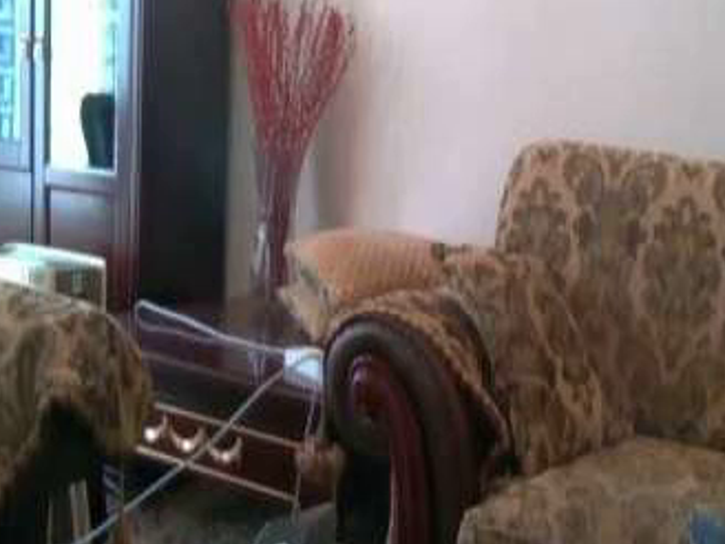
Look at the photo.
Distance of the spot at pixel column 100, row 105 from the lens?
Somewhere near 248.0 centimetres.
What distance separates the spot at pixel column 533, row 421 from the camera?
That's 135.2 centimetres.
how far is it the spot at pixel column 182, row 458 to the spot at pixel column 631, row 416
The distance is about 106.4 centimetres.
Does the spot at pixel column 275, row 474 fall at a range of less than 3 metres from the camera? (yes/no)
yes
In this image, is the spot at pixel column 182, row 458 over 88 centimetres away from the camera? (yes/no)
yes
